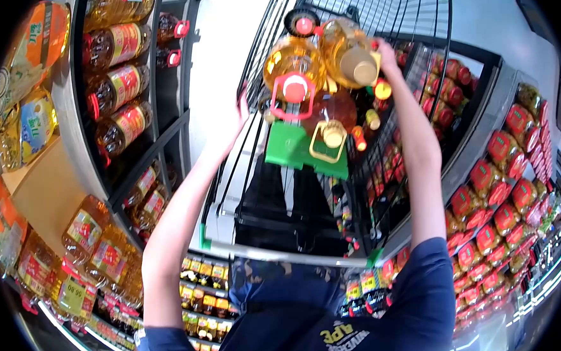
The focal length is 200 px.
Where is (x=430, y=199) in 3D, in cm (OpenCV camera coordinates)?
(21.4, 3.4, 21.8)

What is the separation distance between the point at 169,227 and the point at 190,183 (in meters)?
0.08

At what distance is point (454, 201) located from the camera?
34.3cm

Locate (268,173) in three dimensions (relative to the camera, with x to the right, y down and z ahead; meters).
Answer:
(-0.047, -0.007, 0.742)

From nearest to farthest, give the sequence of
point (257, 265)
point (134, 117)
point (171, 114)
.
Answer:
point (257, 265)
point (134, 117)
point (171, 114)

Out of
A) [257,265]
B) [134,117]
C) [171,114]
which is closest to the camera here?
[257,265]

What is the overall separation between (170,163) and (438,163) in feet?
4.60

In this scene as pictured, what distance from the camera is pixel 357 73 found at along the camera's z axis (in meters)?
0.32

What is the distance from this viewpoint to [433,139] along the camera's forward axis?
0.838 ft

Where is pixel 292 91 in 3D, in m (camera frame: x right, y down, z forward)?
(0.023, -0.162, 0.354)

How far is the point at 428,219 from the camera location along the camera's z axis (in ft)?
0.69

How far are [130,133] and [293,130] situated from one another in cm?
61.4

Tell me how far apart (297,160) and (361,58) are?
0.33 meters

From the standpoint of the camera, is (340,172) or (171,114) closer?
(340,172)

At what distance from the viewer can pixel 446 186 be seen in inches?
14.62

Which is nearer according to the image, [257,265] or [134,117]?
[257,265]

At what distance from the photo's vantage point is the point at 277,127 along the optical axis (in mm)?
600

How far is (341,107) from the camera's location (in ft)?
1.59

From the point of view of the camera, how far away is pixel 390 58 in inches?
14.83

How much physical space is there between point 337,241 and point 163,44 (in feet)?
3.92

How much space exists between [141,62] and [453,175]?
112.4cm

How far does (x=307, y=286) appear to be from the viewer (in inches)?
16.79
